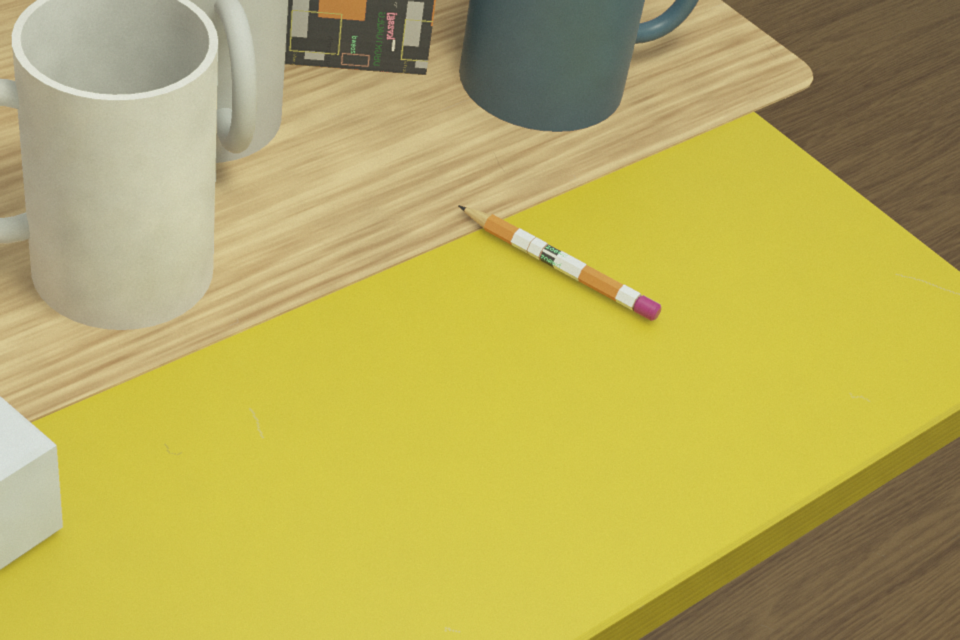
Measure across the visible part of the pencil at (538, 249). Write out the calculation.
Physical size ≈ 10.1 cm
Endpoints: (458, 205), (658, 314)
Size in the image = sqrt((658 - 458)^2 + (314 - 205)^2) = 228 px
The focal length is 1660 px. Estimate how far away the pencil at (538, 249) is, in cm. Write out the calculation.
Distance = focal length * physical size / size in the image = 1660 * 10.1 / 228 = 73.5 cm
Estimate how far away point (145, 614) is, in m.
0.557
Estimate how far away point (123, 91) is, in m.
0.651
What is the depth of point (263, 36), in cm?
69.2
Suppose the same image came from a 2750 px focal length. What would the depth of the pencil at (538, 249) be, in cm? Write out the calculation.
Distance = focal length * physical size / size in the image = 2750 * 10.1 / 228 = 121.8 cm
